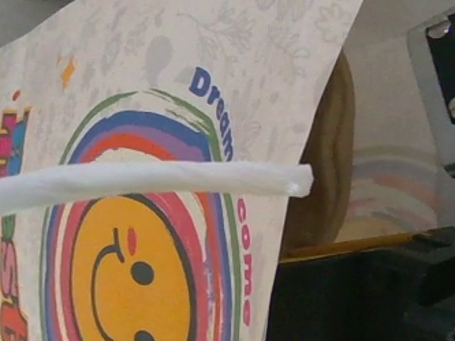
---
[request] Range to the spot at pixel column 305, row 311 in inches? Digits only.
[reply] 4.8
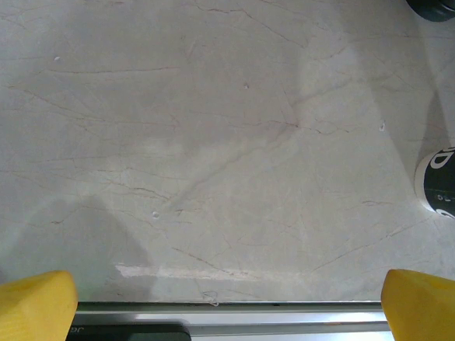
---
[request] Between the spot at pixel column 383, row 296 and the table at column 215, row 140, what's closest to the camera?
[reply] spot at pixel column 383, row 296
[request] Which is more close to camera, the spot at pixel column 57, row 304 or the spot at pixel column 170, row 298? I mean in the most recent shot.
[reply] spot at pixel column 57, row 304
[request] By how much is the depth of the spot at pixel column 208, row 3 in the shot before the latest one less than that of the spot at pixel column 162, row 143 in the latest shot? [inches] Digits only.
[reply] 4.1
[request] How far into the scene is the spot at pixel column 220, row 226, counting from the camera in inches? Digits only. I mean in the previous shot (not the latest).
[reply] 4.4
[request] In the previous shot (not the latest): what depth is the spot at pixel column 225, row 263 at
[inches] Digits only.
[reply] 4.4
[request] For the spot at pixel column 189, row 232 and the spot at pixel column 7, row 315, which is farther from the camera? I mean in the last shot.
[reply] spot at pixel column 189, row 232
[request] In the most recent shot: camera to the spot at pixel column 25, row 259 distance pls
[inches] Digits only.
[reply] 8.1
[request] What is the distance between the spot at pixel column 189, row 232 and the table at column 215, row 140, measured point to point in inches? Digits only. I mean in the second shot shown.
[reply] 2.9
